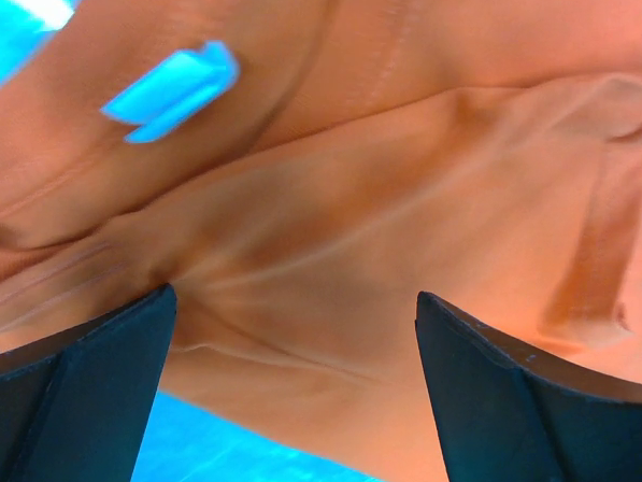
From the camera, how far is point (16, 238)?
0.13m

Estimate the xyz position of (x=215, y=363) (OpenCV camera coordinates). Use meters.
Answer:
(-0.045, 0.052, 0.177)

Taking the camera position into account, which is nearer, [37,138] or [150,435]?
[37,138]

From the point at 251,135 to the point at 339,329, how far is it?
95mm

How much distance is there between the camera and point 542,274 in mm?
194

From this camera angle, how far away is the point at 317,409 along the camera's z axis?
212 mm

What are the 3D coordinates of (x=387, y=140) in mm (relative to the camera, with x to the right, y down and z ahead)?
(22, -33, 140)

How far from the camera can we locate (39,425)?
75 mm

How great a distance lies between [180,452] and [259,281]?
116 mm

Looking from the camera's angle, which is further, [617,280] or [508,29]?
[617,280]

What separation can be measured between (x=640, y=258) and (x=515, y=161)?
0.10 metres

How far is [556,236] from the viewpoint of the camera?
18.3cm

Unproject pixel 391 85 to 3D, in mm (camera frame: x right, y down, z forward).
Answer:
(22, -48, 131)

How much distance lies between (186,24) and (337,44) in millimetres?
41

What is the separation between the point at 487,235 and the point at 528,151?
36 millimetres

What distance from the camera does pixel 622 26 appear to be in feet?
0.45

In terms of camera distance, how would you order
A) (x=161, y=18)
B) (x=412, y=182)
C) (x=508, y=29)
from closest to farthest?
1. (x=161, y=18)
2. (x=508, y=29)
3. (x=412, y=182)

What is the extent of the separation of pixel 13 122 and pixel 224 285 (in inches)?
3.24

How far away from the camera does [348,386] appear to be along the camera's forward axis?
20.8cm

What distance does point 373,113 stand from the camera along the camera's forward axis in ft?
0.44

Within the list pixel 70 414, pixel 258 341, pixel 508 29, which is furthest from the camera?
pixel 258 341

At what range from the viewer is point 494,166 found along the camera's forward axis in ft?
0.51

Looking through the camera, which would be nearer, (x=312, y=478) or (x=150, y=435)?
(x=150, y=435)
